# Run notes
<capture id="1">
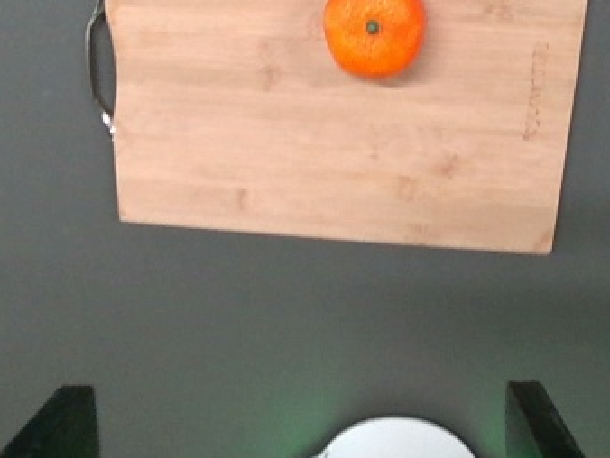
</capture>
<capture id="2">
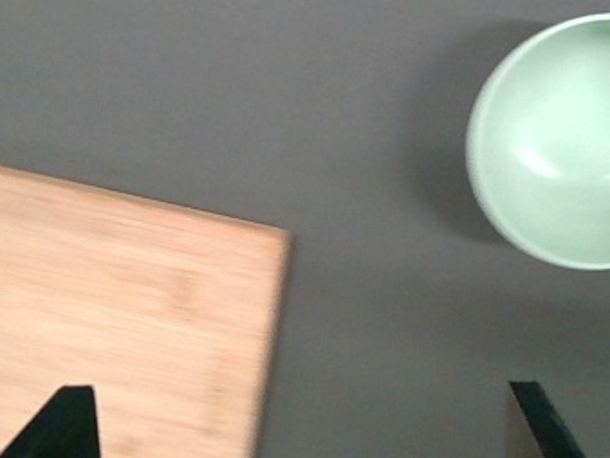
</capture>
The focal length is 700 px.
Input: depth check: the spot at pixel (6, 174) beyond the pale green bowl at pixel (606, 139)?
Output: yep
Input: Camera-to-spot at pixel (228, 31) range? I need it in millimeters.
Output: 409 millimetres
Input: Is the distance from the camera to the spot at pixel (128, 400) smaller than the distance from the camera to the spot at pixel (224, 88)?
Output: nope
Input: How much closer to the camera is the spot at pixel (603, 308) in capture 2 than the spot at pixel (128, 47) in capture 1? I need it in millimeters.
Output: 66 millimetres
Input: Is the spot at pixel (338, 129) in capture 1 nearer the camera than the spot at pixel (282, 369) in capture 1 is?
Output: yep
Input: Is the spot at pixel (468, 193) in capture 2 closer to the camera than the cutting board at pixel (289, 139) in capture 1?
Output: yep
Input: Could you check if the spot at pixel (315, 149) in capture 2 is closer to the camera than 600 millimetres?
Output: yep
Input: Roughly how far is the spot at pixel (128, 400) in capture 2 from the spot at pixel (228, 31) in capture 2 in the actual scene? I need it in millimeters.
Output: 256 millimetres
